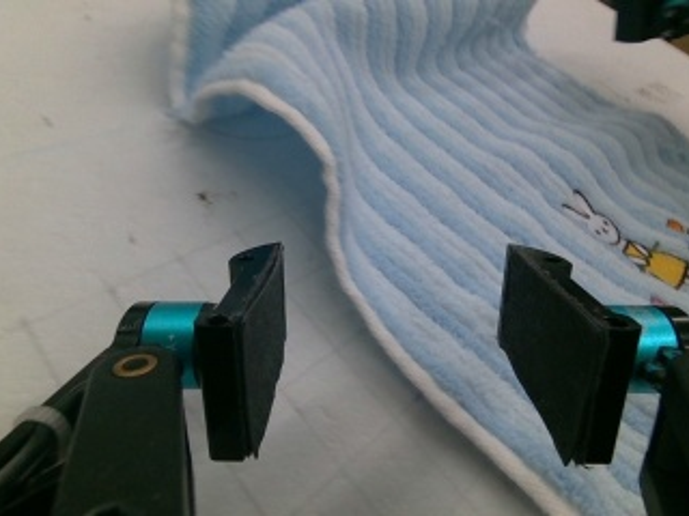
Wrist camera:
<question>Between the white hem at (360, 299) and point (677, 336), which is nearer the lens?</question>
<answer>point (677, 336)</answer>
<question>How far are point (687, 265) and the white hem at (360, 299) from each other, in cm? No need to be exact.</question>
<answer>16</answer>
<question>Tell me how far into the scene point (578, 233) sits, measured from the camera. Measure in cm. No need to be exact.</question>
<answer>20</answer>
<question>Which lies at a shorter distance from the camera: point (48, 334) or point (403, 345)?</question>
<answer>point (48, 334)</answer>
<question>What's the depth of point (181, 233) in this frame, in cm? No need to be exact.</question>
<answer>14</answer>
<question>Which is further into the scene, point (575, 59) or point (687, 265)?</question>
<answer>point (575, 59)</answer>
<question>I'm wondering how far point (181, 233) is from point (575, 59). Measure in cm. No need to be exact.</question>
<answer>33</answer>
